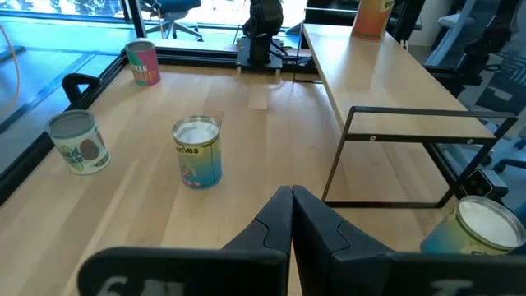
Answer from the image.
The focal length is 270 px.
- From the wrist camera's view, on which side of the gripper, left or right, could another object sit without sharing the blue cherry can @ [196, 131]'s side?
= right
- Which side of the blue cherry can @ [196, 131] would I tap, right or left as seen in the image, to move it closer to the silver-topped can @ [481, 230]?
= left
